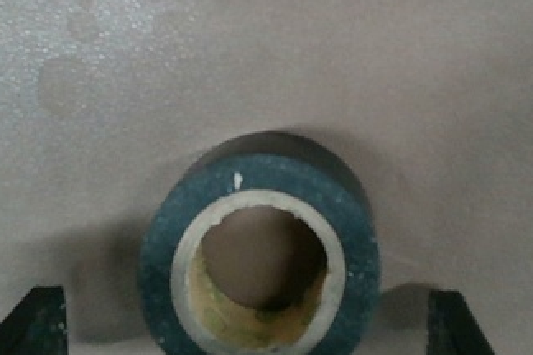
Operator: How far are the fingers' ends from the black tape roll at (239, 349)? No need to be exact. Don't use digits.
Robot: three centimetres
